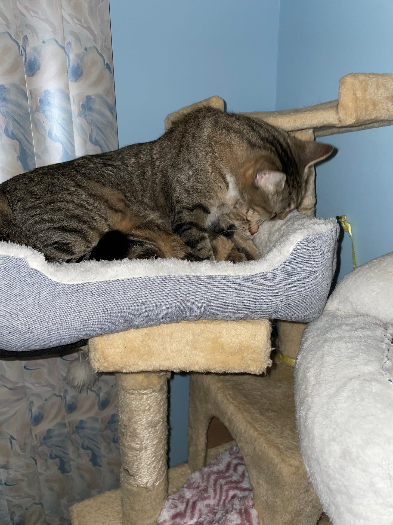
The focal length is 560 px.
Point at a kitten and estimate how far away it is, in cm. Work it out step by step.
Location: (238, 237)
Endpoints: (228, 260), (251, 209)
Apparent size = sqrt((251 - 228)**2 + (260 - 209)**2) = 56 px
Real size ~ 9.0 cm
Distance from the camera = focal length * real size / apparent size = 560 * 9.0 / 56 = 90.0 cm
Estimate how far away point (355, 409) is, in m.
0.597
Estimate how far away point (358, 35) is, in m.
0.884
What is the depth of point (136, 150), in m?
0.909
